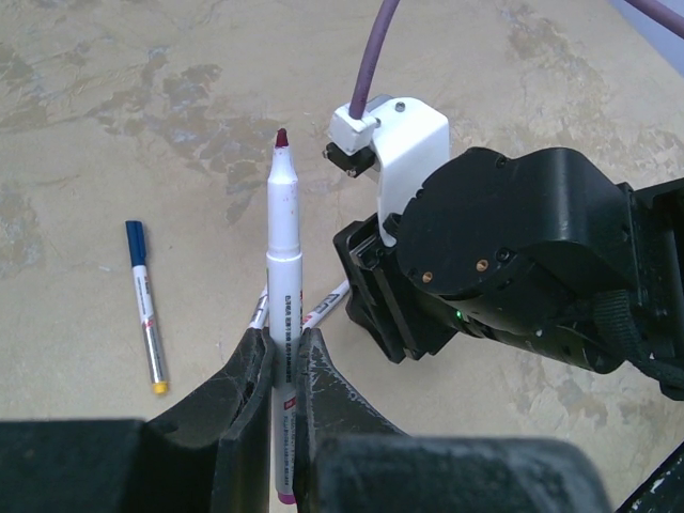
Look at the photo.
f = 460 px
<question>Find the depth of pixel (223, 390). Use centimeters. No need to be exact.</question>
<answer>9 cm or so.</answer>
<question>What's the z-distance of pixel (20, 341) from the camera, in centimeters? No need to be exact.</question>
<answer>32 cm or so.</answer>
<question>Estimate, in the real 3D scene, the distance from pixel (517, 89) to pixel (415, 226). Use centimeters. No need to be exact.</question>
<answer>I get 41 cm.</answer>
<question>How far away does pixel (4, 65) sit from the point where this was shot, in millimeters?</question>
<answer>That's 399 mm.</answer>
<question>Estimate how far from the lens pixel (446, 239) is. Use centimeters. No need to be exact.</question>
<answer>The depth is 18 cm.</answer>
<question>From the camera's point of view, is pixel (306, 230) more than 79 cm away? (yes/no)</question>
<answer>no</answer>
